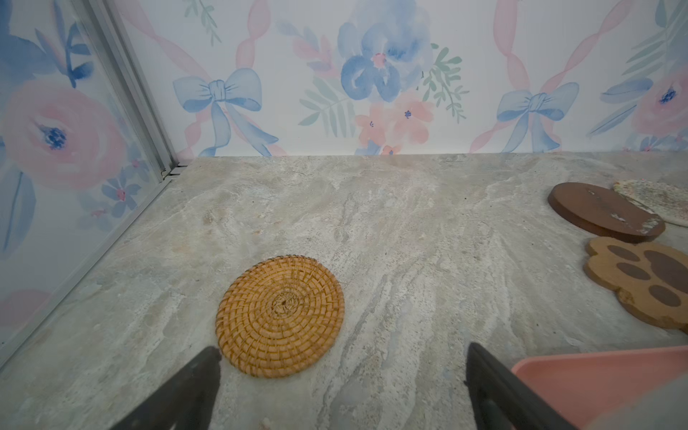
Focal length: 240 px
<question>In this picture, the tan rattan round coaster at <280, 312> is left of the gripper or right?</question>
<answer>Left</answer>
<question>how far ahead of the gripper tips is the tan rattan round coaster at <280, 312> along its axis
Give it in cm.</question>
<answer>8.6 cm</answer>
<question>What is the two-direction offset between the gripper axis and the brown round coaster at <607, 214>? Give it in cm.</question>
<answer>32.4 cm to the right; 3.8 cm down</answer>
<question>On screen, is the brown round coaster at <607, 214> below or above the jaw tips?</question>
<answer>Above</answer>
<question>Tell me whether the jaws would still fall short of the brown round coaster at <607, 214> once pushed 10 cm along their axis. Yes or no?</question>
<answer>Yes</answer>
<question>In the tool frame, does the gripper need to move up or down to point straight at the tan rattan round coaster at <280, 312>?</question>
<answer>Down</answer>
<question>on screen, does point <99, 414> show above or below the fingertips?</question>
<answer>Below</answer>
